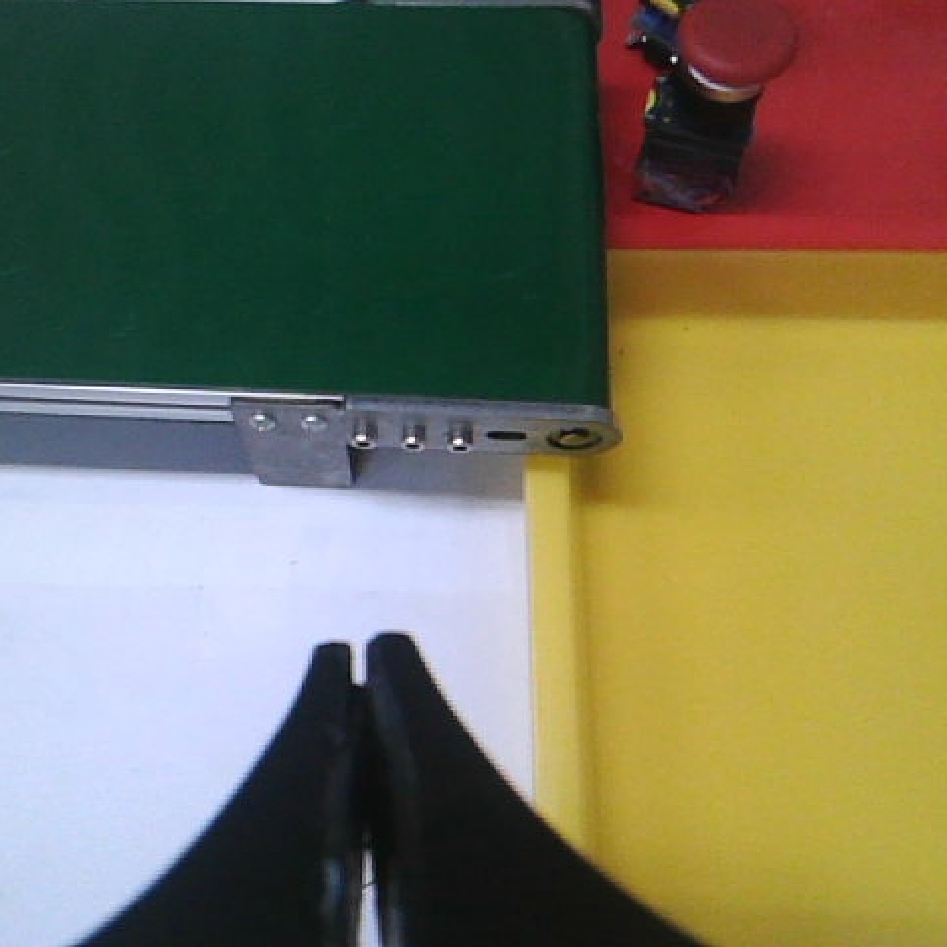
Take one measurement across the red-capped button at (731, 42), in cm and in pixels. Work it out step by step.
True size: about 3.7 cm
Edge pixels: (679, 42), (797, 42)
Size in pixels = 797 - 679 = 118 px
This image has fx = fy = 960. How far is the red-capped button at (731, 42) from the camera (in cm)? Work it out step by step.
Depth = focal length * true size / size in pixels = 960 * 3.7 / 118 = 30.1 cm
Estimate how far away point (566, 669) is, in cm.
29.4
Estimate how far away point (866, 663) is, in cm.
31.6
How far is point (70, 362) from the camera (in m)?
0.295
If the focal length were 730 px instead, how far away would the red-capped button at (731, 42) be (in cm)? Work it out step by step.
Depth = focal length * true size / size in pixels = 730 * 3.7 / 118 = 22.9 cm
